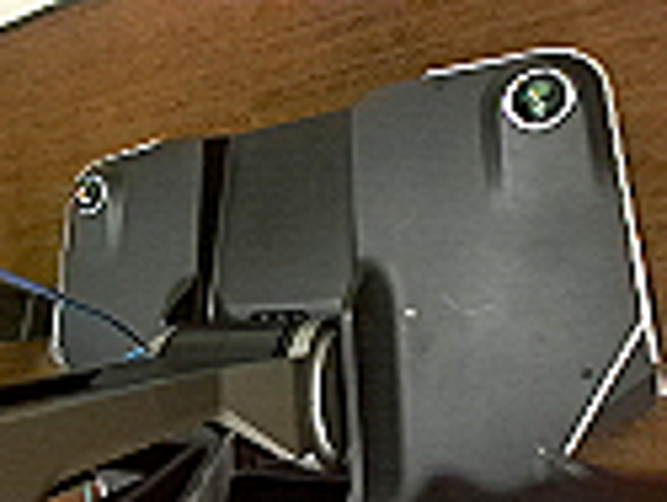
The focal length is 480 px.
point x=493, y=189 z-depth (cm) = 43.1
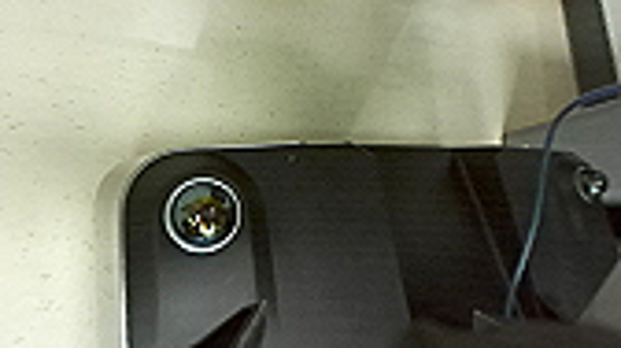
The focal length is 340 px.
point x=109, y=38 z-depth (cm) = 51.1
